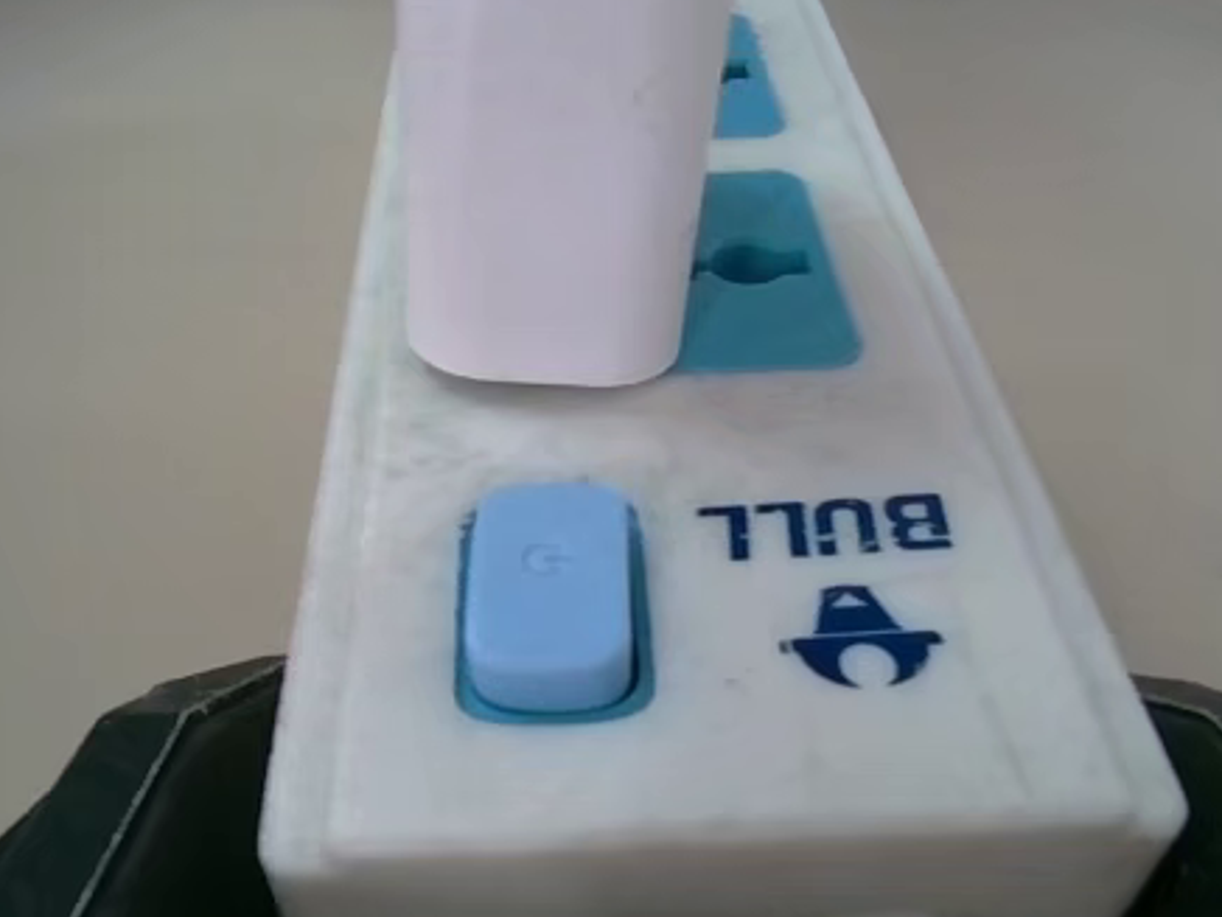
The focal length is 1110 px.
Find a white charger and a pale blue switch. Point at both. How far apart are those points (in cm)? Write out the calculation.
White charger: pixel (864, 786), depth ≈ 6.5 cm
Pale blue switch: pixel (547, 553), depth ≈ 7.4 cm
Difference in the image plane ≈ 2.4 cm
Depth difference = 7.4 - 6.5 = 0.9 cm
Straight-line distance = sqrt(difference in the image plane^2 + depth difference^2) = sqrt(2.4^2 + 0.9^2) = 2.6 cm
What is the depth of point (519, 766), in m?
0.067
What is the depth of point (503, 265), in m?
0.081
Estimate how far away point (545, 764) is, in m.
0.068
